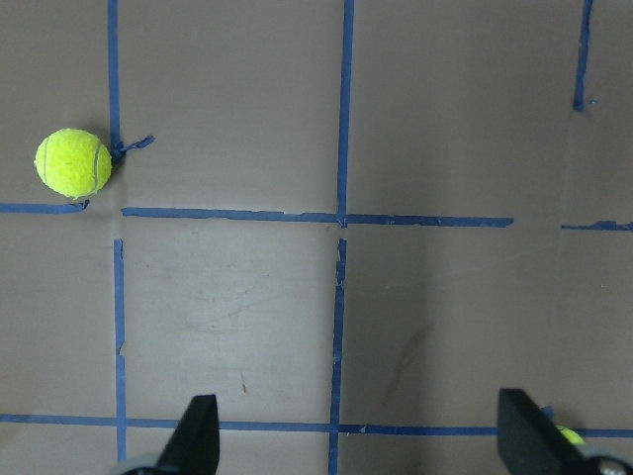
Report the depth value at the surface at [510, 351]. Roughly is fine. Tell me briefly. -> In this image, the depth of the surface at [510, 351] is roughly 511 mm.
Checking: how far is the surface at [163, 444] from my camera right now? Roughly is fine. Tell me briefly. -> The range from the camera to the surface at [163, 444] is 525 mm.
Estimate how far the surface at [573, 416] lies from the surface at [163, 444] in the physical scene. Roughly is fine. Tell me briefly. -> The estimated distance from the surface at [573, 416] to the surface at [163, 444] is 470 mm.
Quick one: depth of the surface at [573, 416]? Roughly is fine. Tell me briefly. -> The surface at [573, 416] has a depth from the camera of 521 mm.
